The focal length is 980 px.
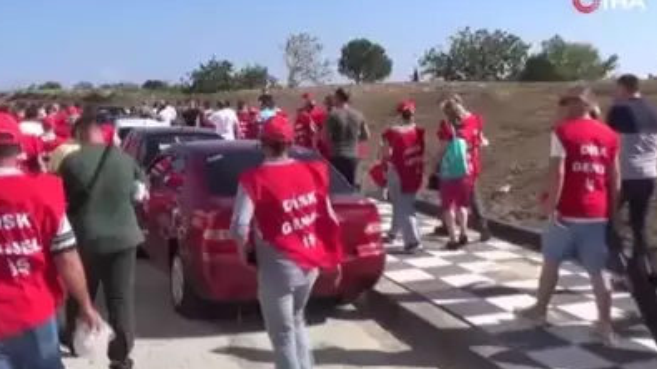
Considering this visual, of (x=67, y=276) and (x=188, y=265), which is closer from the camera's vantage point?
(x=67, y=276)

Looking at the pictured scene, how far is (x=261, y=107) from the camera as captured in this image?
17.5 m

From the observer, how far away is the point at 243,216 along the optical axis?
5327 mm

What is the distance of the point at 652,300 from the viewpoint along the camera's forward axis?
6.30m

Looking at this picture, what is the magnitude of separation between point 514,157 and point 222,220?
591 inches

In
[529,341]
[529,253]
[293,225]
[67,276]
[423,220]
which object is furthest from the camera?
[423,220]

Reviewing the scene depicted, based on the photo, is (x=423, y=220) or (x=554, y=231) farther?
(x=423, y=220)

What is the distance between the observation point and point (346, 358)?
22.9 ft

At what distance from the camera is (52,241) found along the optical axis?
3856mm

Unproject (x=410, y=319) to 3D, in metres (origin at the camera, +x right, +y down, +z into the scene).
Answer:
(0.64, 1.07, 7.82)

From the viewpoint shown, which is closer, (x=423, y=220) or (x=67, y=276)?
(x=67, y=276)

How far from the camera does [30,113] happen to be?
11.5m

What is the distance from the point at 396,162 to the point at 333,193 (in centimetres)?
241

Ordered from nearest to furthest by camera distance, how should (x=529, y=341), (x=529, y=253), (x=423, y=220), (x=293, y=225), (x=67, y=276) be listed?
1. (x=67, y=276)
2. (x=293, y=225)
3. (x=529, y=341)
4. (x=529, y=253)
5. (x=423, y=220)

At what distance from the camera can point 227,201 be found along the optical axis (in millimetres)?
7684

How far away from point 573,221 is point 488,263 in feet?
10.3

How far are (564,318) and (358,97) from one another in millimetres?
41868

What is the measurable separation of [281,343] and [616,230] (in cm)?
277

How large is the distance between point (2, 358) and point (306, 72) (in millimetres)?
70735

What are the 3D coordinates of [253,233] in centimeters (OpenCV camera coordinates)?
(-42, 27, 548)

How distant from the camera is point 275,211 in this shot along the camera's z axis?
17.4ft

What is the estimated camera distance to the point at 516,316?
25.1ft

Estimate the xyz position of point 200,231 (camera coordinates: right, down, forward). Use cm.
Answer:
(-98, 36, 749)
